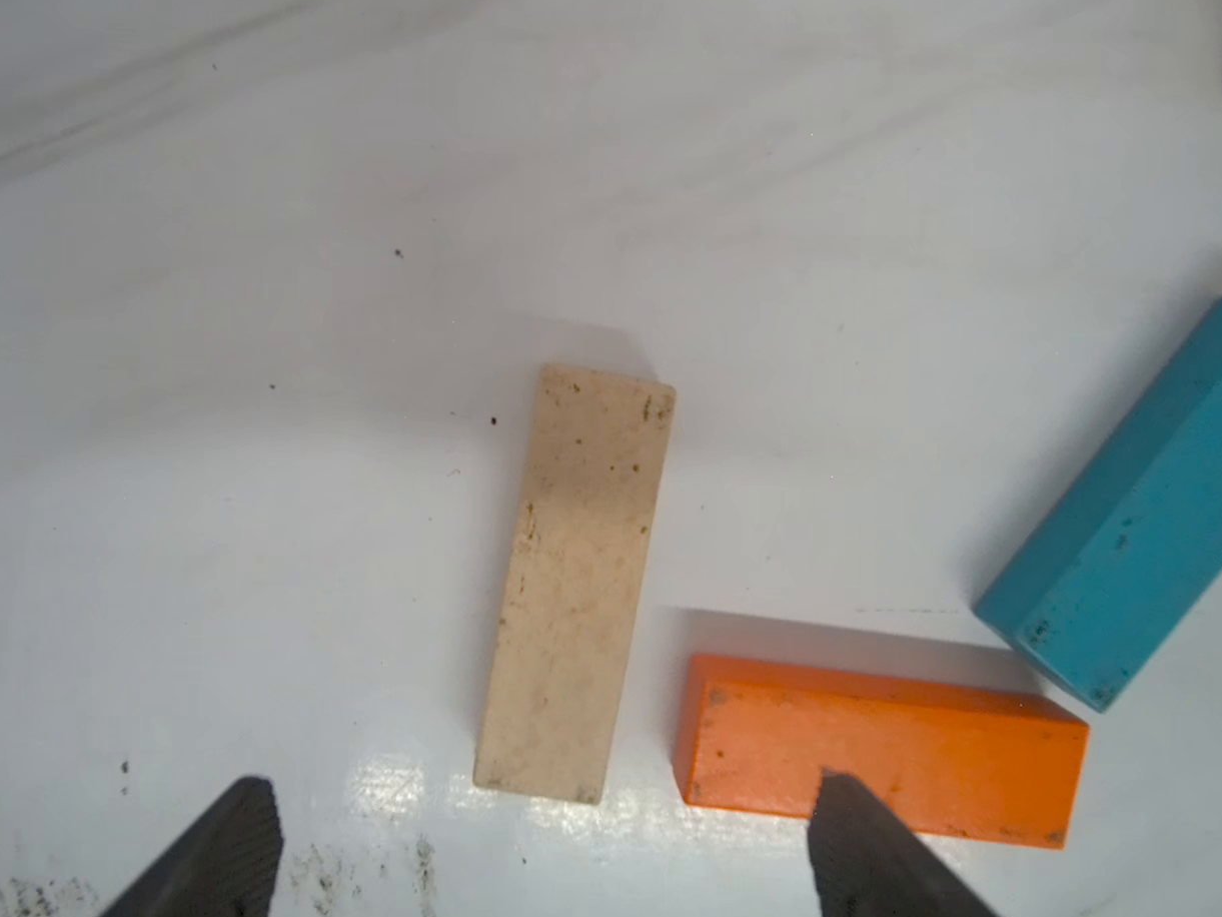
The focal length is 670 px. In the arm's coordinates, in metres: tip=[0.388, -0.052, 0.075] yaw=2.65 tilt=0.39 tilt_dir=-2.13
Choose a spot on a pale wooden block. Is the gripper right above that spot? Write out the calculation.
Pale wooden block: at (571, 584)
Spot straight below the gripper: (542, 665)
Offset right in the picture: about 0.007 m
Offset up in the picture: about 0.017 m
Picture right, in the arm's axes = (cos(yaw), sin(yaw)) = (cos(2.65), sin(2.65)) = (-0.882, 0.472)
Picture up, in the arm's axes = (-sin(yaw), cos(yaw)) = (-0.472, -0.882)
Move = offset right * picture right + offset up * picture up = 0.007 * (-0.882, 0.472) + 0.017 * (-0.472, -0.882) = (-0.014, -0.012) m
Target = tip + move = (0.388, -0.052) + (-0.014, -0.012) = (0.374, -0.064) m
Distance to move = sqrt((-0.014)^2 + (-0.012)^2) = 0.018 m
Lined up (within 0.02 m)? 0.018 < 0.02, so yes
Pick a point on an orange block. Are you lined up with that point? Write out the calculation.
Orange block: at (885, 751)
Spot straight below the gripper: (542, 665)
Offset right in the picture: about 0.077 m
Offset up in the picture: about -0.020 m
Picture right, in the arm's axes = (cos(yaw), sin(yaw)) = (cos(2.65), sin(2.65)) = (-0.882, 0.472)
Picture up, in the arm's axes = (-sin(yaw), cos(yaw)) = (-0.472, -0.882)
Move = offset right * picture right + offset up * picture up = 0.077 * (-0.882, 0.472) + (-0.020) * (-0.472, -0.882) = (-0.058, 0.054) m
Target = tip + move = (0.388, -0.052) + (-0.058, 0.054) = (0.330, 0.002) m
Distance to move = sqrt((-0.058)^2 + 0.054^2) = 0.079 m
Lined up (within 0.02 m)? 0.079 >= 0.02, so no
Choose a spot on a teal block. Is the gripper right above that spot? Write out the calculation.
Teal block: at (1177, 497)
Spot straight below the gripper: (542, 665)
Offset right in the picture: about 0.138 m
Offset up in the picture: about 0.033 m
Picture right, in the arm's axes = (cos(yaw), sin(yaw)) = (cos(2.65), sin(2.65)) = (-0.882, 0.472)
Picture up, in the arm's axes = (-sin(yaw), cos(yaw)) = (-0.472, -0.882)
Move = offset right * picture right + offset up * picture up = 0.138 * (-0.882, 0.472) + 0.033 * (-0.472, -0.882) = (-0.137, 0.036) m
Target = tip + move = (0.388, -0.052) + (-0.137, 0.036) = (0.251, -0.016) m
Distance to move = sqrt((-0.137)^2 + 0.036^2) = 0.142 m
Lined up (within 0.02 m)? 0.142 >= 0.02, so no
